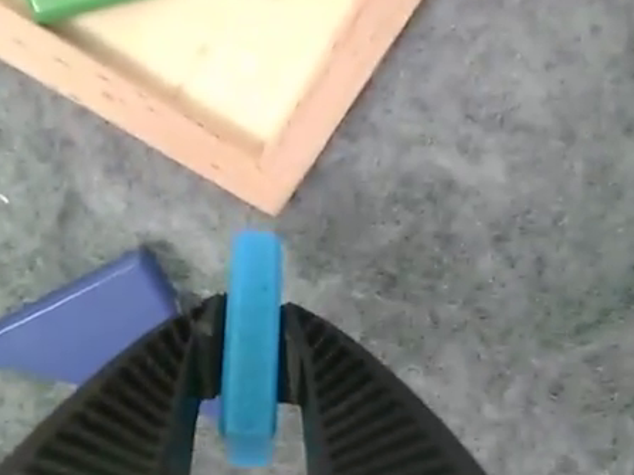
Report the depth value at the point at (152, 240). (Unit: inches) 5.6 inches
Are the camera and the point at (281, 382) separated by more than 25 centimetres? no
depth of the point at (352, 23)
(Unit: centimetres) 12.6 centimetres
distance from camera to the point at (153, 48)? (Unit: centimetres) 12.5 centimetres
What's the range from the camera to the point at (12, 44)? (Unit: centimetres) 11.6 centimetres
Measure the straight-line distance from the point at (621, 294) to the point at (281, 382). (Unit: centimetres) 9.2 centimetres
